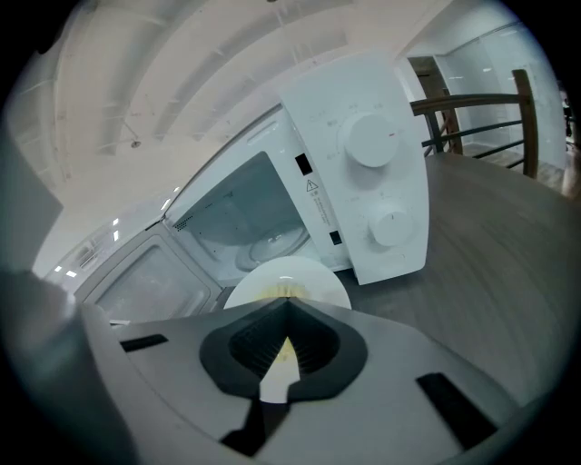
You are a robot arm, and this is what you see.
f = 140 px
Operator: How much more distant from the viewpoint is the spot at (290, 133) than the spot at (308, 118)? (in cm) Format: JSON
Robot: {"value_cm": 3.3}
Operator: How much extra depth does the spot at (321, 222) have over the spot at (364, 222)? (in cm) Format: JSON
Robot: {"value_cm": 5.0}
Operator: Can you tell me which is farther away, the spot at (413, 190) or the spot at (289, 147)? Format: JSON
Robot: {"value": "spot at (289, 147)"}
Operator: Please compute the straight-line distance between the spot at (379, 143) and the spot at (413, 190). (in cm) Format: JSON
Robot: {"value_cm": 5.9}
